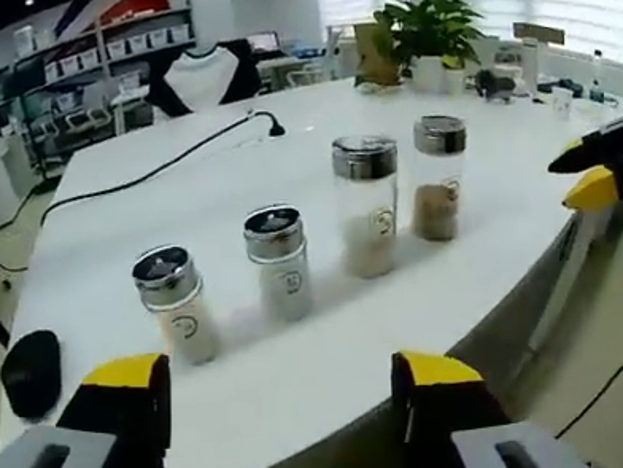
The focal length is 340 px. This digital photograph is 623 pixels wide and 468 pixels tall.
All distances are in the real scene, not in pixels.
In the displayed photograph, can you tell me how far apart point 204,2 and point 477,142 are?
5181 millimetres

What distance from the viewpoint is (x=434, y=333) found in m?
0.24

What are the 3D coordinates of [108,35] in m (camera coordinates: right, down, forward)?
(-2.786, -2.727, 3.410)

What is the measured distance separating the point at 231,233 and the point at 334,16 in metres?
3.73

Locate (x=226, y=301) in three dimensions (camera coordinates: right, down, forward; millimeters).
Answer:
(-74, 60, 283)

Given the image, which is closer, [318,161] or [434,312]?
[434,312]

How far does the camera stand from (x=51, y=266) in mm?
334

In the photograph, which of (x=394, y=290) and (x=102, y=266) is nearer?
(x=394, y=290)

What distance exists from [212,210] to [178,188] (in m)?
0.11

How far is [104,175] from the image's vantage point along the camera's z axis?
1.869 ft

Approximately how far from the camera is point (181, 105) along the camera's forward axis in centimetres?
94.9

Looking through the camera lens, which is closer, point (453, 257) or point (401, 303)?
point (401, 303)

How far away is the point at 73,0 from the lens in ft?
9.62

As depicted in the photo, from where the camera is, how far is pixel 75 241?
1.246 ft

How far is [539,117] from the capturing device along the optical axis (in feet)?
2.14

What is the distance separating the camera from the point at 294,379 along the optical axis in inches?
8.54

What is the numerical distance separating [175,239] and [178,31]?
4936 millimetres

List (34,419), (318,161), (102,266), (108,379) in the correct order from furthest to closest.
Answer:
(318,161) → (102,266) → (34,419) → (108,379)

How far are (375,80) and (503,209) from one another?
78.6 centimetres

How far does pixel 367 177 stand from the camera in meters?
0.23

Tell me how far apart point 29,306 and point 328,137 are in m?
0.54

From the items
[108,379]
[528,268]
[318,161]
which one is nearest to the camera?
[108,379]

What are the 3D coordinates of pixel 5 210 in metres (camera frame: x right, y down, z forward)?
(-2.868, -0.153, 2.160)
